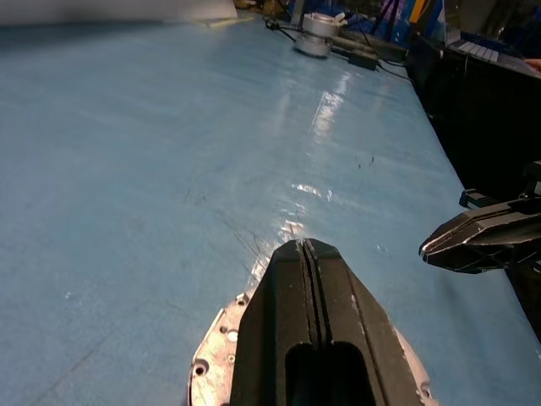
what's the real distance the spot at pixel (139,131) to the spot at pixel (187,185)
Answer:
0.097 meters
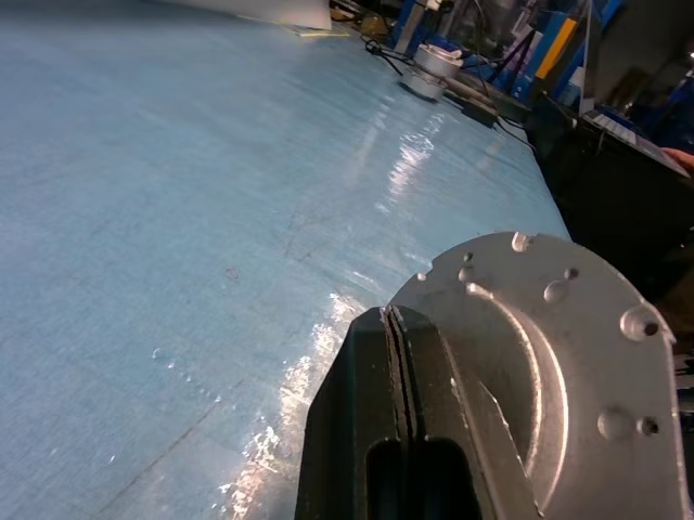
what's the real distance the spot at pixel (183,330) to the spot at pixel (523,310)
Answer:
0.151 meters
